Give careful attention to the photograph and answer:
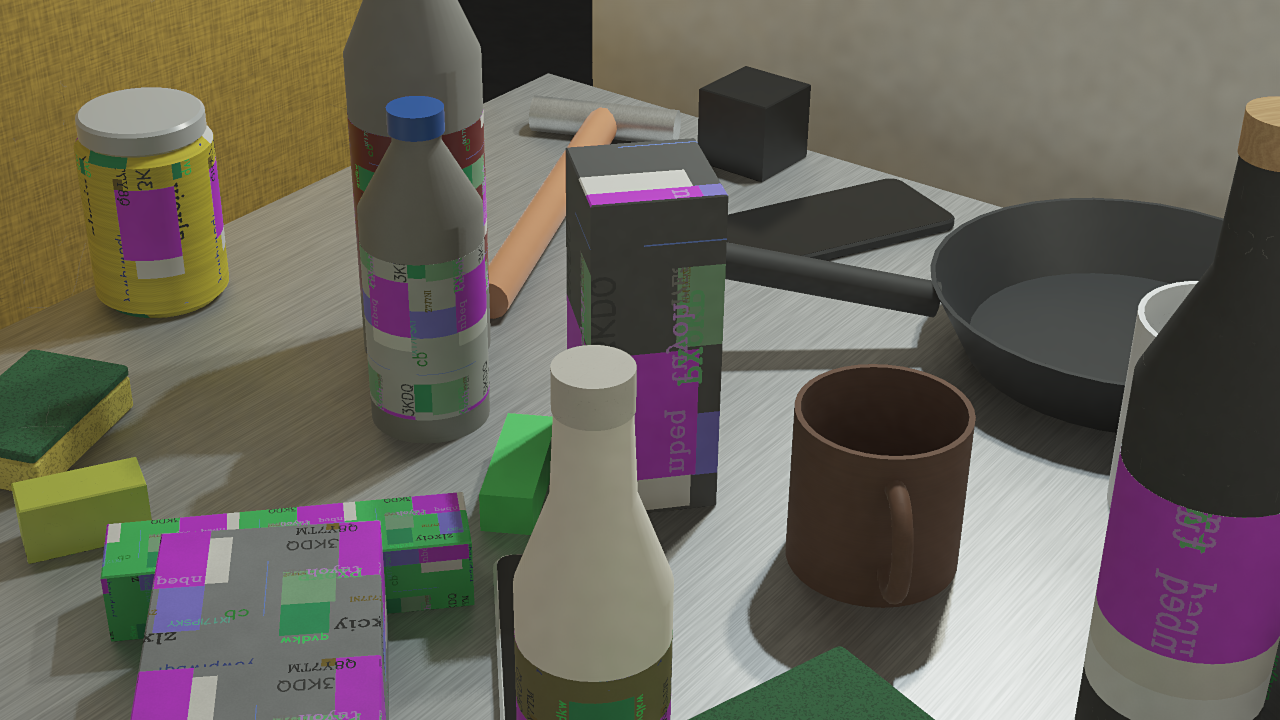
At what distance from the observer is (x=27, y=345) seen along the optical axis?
110.9cm

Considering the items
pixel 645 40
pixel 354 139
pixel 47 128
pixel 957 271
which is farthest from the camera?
pixel 645 40

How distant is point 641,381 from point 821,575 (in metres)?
0.13

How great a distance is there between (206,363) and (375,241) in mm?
184

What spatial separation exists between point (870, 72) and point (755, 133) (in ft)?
0.47

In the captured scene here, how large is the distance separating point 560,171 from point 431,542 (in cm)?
45.2

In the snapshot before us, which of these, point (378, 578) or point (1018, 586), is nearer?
point (378, 578)

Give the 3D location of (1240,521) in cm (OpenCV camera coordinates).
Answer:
(23.0, 6.2, 71.0)

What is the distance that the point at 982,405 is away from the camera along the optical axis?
106.3 centimetres

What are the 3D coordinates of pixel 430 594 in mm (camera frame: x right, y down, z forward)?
(-101, 113, 890)

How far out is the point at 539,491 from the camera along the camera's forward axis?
3.146ft

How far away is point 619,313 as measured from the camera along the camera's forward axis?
902mm

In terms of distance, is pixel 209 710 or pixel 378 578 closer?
pixel 209 710

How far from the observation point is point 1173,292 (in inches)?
37.57

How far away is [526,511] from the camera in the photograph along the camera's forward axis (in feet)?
3.09

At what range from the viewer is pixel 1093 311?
1153mm

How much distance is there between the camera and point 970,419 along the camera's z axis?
34.96 inches
